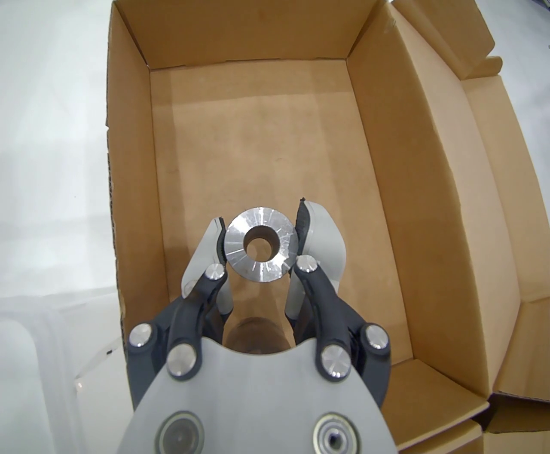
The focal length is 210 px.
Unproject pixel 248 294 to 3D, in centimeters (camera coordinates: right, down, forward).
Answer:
(-1.8, 6.3, 16.8)

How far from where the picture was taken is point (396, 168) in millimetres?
171

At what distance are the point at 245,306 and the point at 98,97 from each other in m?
0.234

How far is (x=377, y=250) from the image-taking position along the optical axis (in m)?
0.185

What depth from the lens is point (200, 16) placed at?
150 mm

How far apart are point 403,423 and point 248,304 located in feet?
0.424

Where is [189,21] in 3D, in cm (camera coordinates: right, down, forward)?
(-6.3, -15.5, 15.1)

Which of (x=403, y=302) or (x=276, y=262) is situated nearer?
(x=276, y=262)

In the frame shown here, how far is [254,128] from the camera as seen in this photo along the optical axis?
0.189 metres

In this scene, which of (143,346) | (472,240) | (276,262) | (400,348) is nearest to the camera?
(143,346)

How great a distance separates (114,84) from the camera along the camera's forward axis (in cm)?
12.5

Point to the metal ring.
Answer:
(261, 245)

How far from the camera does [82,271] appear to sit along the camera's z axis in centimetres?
16.0

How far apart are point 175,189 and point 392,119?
0.638 feet

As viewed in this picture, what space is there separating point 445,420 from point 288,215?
17.4 centimetres

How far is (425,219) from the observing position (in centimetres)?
15.2

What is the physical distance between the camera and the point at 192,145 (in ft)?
0.594

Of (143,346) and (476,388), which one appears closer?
(143,346)
